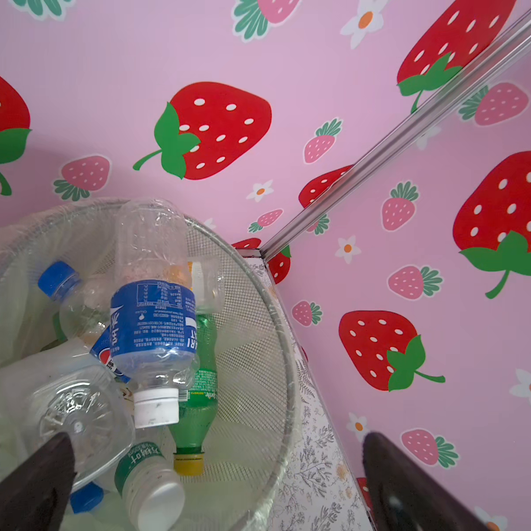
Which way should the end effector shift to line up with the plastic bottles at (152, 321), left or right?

left

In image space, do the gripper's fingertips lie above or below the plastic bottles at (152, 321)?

below

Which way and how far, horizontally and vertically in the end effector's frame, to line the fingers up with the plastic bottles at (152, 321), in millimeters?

left by 47 mm / down by 33 mm

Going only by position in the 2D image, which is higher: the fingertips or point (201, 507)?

the fingertips

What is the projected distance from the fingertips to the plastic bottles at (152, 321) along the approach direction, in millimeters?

116 mm

